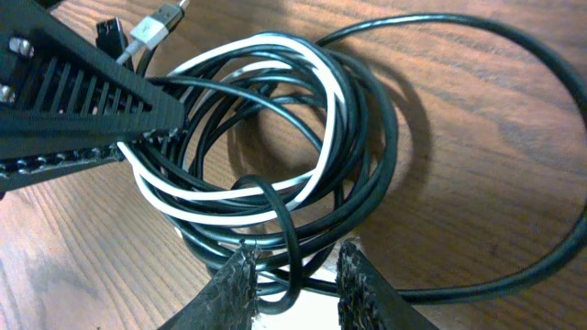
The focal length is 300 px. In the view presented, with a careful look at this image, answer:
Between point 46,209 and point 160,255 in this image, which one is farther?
point 46,209

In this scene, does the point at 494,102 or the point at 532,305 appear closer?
the point at 532,305

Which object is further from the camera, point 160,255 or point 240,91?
point 160,255

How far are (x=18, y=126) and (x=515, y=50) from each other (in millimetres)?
190

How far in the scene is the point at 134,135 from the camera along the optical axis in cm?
12.6

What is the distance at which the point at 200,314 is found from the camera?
0.061 metres

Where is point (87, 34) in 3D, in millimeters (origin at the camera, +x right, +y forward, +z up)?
(-220, 318, 140)

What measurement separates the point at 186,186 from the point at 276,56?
0.076 m

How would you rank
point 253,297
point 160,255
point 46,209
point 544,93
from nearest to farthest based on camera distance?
point 253,297, point 544,93, point 160,255, point 46,209

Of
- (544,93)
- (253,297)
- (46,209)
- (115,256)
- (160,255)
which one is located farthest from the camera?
(46,209)

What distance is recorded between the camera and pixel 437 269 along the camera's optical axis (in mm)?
117

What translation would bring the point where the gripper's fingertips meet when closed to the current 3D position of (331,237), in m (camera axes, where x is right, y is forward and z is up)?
(0.015, 0.012, 0.008)

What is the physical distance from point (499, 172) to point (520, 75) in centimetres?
4.1

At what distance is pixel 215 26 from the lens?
0.219 m

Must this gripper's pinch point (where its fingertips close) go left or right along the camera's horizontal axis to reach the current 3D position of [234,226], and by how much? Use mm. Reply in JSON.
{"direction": "left", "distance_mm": 21}

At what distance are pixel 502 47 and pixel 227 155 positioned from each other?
0.487ft

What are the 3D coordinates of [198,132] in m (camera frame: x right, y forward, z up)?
(-0.062, 0.200, 0.021)

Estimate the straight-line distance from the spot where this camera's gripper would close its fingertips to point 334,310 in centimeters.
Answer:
5.2

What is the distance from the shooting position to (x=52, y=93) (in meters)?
0.114

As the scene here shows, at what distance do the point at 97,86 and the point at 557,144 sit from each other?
0.601ft

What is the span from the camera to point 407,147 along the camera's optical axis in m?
0.134

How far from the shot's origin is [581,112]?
108 millimetres

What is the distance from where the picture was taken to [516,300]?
0.104 m

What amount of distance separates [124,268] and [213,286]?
0.168m

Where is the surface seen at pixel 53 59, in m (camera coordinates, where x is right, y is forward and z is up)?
(-0.093, 0.116, 0.041)

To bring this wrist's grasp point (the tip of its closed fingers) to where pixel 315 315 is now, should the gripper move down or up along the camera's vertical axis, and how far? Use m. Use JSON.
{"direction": "down", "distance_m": 0.035}

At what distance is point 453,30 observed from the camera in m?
0.136
